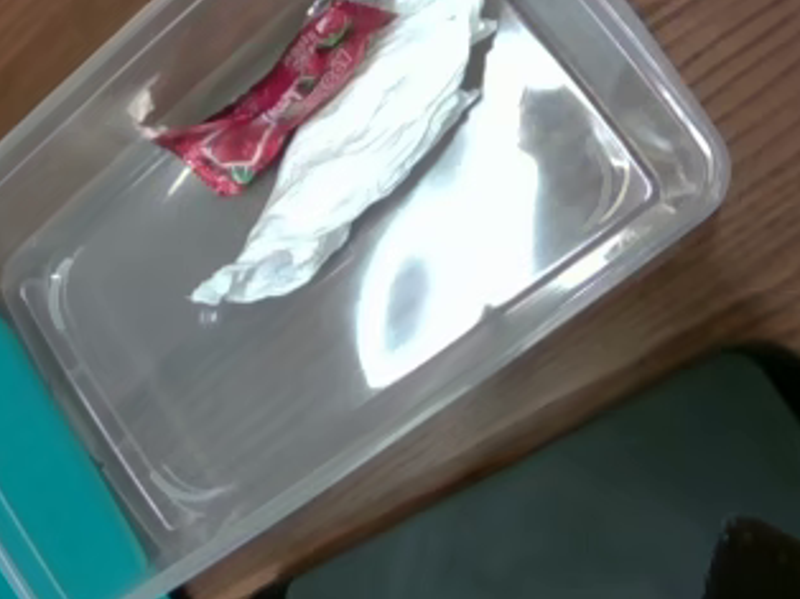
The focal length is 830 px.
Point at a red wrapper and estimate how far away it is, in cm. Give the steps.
Location: (225, 146)
Endpoints: (192, 169), (389, 13)
Size in the image = sqrt((389 - 192)^2 + (169 - 13)^2) = 251 px
Physical size ≈ 11.8 cm
Depth = focal length * physical size / size in the image = 830 * 11.8 / 251 = 39.0 cm
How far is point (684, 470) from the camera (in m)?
0.356
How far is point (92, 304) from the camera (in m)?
0.442
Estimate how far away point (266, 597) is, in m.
0.411
